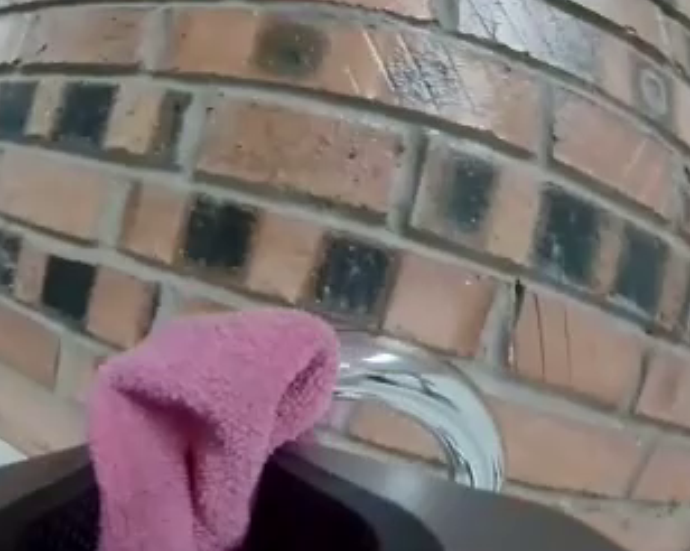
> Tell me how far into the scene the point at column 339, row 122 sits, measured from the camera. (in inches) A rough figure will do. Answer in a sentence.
Measured from the camera, the point at column 339, row 122 is 7 in away.
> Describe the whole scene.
A pink cloth is in the lower left, with a shiny curved metal piece that looks like a faucet spout just to its right. Behind them is a wall of reddish-brown bricks with dark square patches and grey mortar, and dark shapes run along the bottom edge.
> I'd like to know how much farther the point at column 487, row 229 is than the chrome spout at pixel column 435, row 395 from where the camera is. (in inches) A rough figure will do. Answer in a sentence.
The extra depth of the point at column 487, row 229 over the chrome spout at pixel column 435, row 395 is 3 in.
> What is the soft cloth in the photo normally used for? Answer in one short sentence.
It is normally used for wiping or drying things.
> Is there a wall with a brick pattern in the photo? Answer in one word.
Yes
